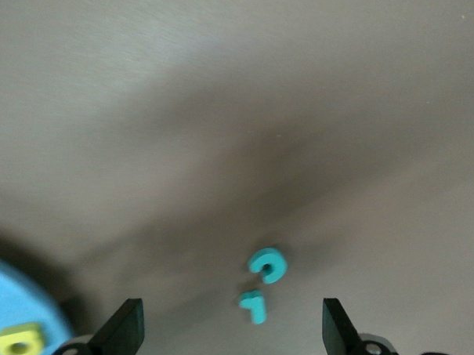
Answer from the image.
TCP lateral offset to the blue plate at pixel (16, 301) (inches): 5.4 left
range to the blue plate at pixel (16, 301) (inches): 7.4
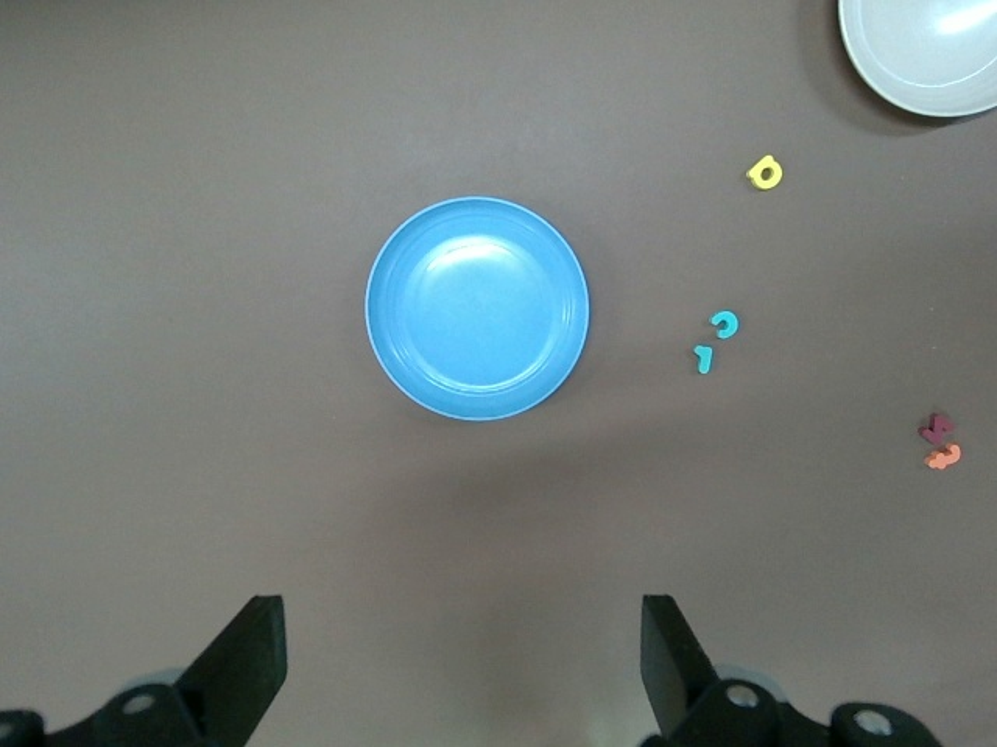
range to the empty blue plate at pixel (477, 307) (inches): 21.7
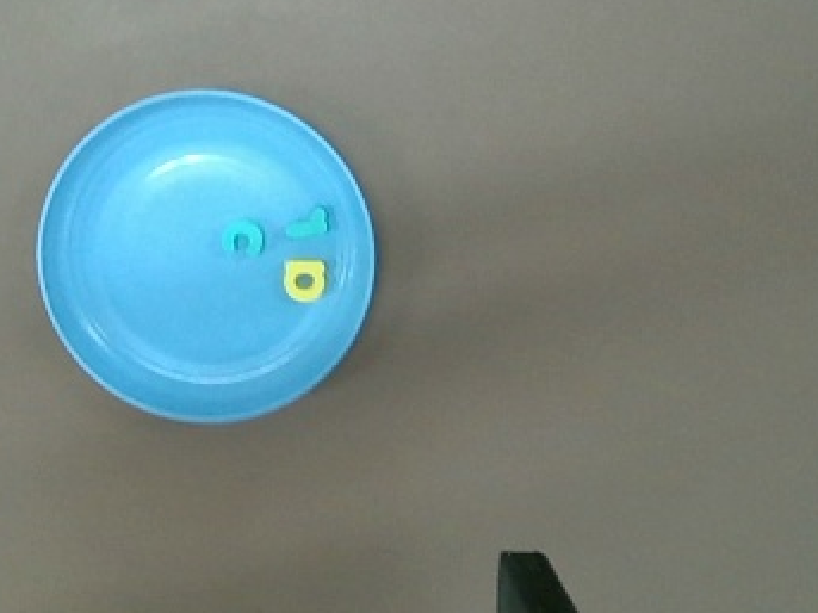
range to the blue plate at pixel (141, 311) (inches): 22.2
